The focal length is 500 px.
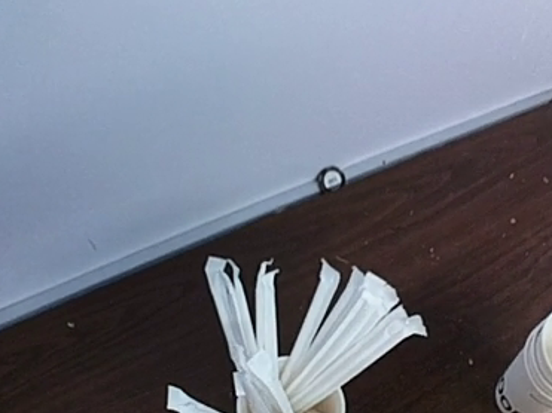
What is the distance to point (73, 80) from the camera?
0.416 meters

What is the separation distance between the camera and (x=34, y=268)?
0.550 m

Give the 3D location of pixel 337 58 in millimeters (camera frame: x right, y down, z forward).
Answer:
(68, -168, 549)

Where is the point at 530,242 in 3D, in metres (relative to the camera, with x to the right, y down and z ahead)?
(0.341, 0.048, 0.612)

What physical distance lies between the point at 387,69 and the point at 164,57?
11.42 inches

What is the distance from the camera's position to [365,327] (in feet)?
1.114

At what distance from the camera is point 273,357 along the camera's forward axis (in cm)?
39.4

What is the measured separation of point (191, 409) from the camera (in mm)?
276

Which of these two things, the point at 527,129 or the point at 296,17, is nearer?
the point at 296,17

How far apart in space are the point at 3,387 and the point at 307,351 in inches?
14.53

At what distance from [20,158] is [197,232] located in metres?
0.253

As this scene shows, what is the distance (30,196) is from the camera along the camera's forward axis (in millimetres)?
478

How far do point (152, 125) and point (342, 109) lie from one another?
0.806 feet

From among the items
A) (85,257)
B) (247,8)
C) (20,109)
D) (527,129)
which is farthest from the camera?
(527,129)

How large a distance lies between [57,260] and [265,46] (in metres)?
0.344

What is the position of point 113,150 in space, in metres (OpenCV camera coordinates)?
(-0.166, -0.057, 0.494)

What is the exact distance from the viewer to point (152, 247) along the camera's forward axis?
61.9 cm

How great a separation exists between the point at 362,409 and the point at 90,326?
32.0 cm

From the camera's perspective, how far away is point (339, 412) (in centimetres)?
38.7

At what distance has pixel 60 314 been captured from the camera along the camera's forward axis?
55.5cm

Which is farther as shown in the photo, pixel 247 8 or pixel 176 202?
pixel 176 202

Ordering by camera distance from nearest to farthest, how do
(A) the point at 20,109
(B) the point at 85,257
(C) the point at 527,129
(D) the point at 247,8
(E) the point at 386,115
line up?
(A) the point at 20,109 < (D) the point at 247,8 < (B) the point at 85,257 < (E) the point at 386,115 < (C) the point at 527,129
